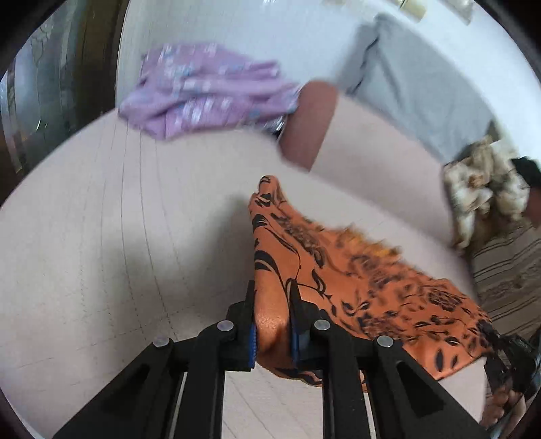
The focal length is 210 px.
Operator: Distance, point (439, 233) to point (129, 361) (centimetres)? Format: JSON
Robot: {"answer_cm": 81.8}
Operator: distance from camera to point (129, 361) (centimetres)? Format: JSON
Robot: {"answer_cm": 14.6}
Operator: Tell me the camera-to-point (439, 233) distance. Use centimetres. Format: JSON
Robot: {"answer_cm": 52.7}
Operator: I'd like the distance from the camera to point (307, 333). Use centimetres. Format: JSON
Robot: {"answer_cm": 7.6}
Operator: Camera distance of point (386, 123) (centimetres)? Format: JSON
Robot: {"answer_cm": 46.1}
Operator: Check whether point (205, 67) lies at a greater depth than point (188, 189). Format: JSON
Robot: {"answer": true}
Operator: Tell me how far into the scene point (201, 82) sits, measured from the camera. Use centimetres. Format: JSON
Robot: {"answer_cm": 37.9}
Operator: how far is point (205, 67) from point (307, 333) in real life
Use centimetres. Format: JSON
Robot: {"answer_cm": 63.3}
